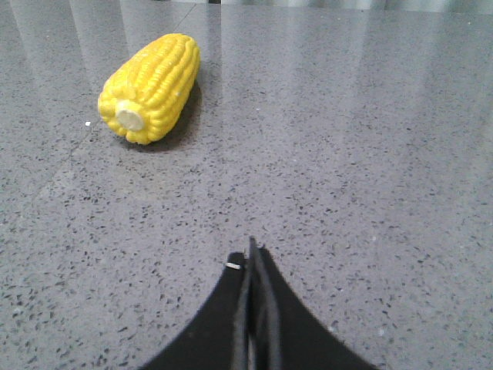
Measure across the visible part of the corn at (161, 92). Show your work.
Real size ≈ 5.3 cm
Edge pixels: (128, 60), (181, 112)
Size in pixels = √((181 - 128)² + (112 - 60)²) = 74 px
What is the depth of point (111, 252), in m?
0.183
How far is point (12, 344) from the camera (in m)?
0.145
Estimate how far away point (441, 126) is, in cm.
29.6
